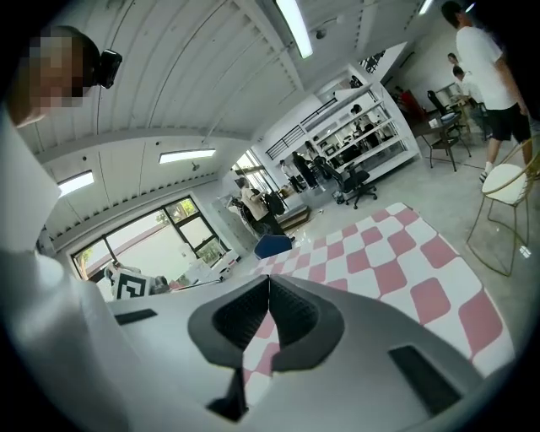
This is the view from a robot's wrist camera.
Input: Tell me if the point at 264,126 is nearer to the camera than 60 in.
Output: Nope.
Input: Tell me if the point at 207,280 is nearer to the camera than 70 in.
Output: Nope.
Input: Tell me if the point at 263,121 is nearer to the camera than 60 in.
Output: Nope.
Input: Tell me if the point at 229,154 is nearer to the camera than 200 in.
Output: Yep.
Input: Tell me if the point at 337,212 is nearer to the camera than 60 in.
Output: Nope.
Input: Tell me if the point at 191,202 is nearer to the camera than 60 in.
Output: Nope.
